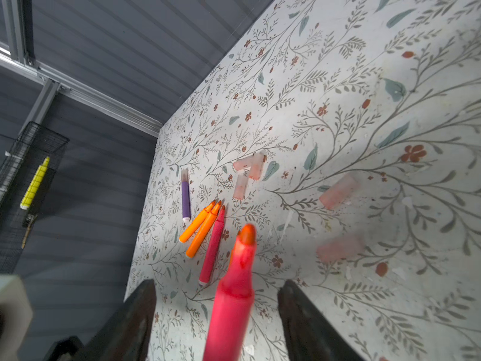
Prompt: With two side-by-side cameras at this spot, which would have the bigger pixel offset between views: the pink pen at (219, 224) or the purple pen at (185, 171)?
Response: the pink pen

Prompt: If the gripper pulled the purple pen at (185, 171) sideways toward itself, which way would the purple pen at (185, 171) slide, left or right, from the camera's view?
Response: right

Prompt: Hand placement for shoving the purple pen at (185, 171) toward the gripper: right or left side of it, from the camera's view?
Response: left

